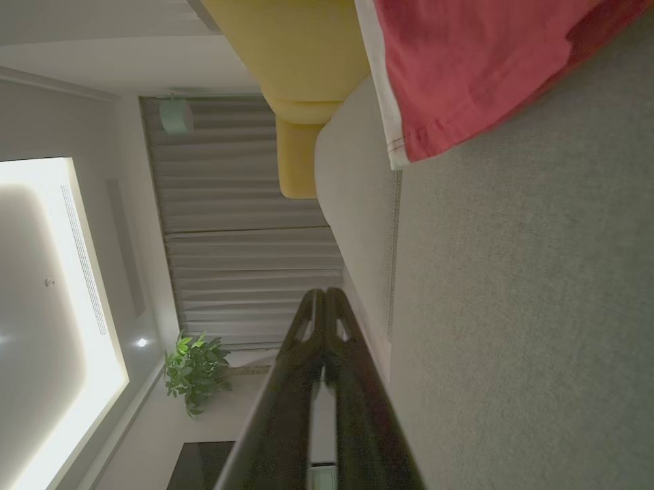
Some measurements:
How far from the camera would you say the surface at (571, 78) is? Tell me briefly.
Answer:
Around 0.5 feet.
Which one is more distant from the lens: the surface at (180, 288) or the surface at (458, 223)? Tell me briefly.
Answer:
My answer is the surface at (180, 288).
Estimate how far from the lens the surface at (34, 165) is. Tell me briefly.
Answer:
I'd estimate 7.5 feet.
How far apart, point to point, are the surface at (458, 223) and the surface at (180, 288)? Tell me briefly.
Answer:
Close to 13.7 feet.
